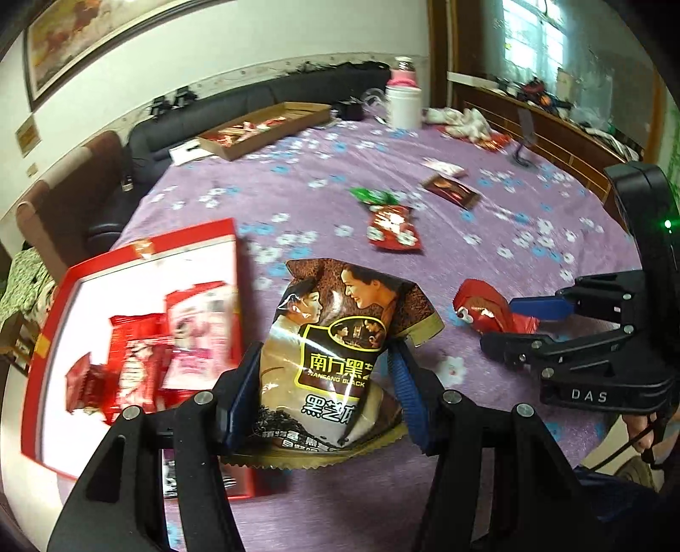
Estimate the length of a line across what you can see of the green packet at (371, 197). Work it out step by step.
True size ≈ 5.7 cm
Edges: (351, 194), (399, 201)
Size in pixels = √((399 − 351)² + (201 − 194)²) = 49 px
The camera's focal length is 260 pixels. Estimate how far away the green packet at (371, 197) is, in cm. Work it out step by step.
Depth = focal length × true size ÷ size in pixels = 260 × 5.7 ÷ 49 = 30.2 cm
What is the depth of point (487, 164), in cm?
39.1
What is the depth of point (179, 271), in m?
0.253
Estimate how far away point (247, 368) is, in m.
0.088
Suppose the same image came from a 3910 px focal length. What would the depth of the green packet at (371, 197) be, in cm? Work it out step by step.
Depth = focal length × true size ÷ size in pixels = 3910 × 5.7 ÷ 49 = 454.8 cm
